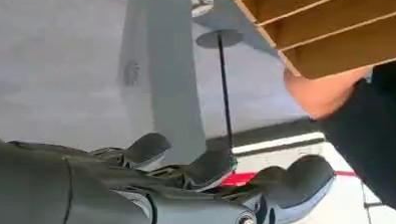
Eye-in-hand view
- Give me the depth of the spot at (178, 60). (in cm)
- roughly 145.3 centimetres
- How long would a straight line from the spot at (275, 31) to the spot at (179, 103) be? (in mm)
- roughly 1155 millimetres
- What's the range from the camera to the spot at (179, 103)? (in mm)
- roughly 1419 millimetres
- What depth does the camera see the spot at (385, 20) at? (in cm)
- roughly 25.5 centimetres
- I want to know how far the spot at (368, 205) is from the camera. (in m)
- roughly 5.800 metres
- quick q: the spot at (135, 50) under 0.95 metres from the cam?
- nope
